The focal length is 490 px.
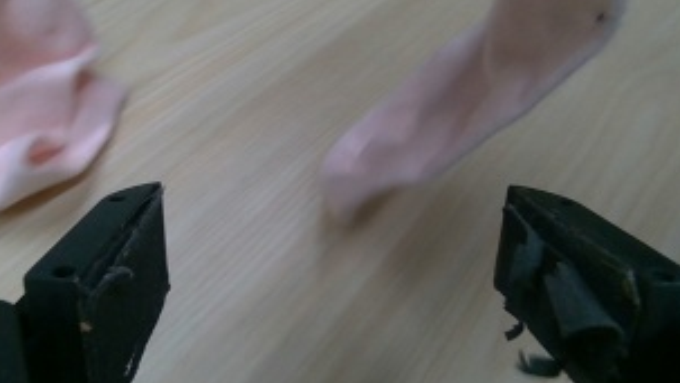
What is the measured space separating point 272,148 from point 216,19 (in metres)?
0.088

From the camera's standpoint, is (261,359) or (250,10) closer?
(261,359)

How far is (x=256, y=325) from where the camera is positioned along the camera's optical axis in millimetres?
141

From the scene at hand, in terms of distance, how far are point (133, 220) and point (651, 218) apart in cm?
18.1

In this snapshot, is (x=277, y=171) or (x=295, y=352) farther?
(x=277, y=171)

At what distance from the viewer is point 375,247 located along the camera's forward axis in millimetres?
163

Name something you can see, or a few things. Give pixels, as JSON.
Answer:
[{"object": "lifted pink sock", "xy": [488, 79]}]

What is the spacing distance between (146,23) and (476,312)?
0.619 ft

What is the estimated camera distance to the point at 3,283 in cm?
13.8

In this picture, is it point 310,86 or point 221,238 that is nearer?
point 221,238

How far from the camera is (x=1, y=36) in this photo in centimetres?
14.9

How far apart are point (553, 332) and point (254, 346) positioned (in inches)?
3.26

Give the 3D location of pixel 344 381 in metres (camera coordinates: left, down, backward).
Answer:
(-0.001, 0.053, -0.136)

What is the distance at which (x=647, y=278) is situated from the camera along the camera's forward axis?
2.69 inches

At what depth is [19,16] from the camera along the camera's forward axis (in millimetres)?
154

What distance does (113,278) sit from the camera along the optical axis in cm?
6.7

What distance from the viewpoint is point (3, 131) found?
0.501 feet

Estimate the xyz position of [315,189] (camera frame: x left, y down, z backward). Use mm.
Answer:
(9, -1, -174)
